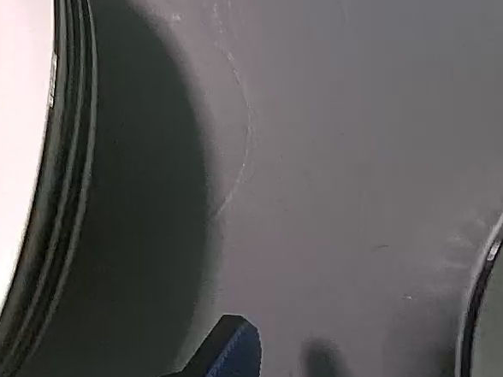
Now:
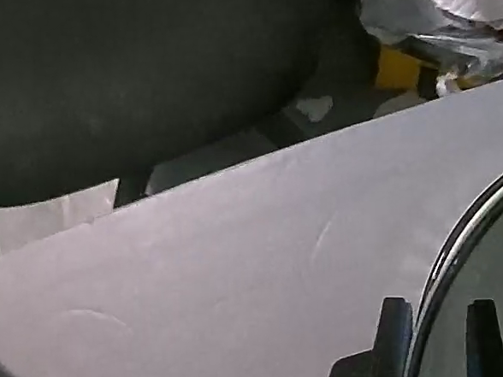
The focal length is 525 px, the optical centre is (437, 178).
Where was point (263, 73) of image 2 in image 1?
out of view
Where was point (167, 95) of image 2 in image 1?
out of view
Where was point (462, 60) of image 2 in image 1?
out of view
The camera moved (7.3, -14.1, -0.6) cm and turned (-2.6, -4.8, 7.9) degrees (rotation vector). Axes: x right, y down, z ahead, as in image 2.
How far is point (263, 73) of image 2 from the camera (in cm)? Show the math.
Same point in image 1: out of view, so can't triangulate
Depth by eye: about 40.7 cm
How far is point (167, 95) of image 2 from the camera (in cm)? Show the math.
Same point in image 1: out of view, so can't triangulate
Depth by eye: about 39.3 cm
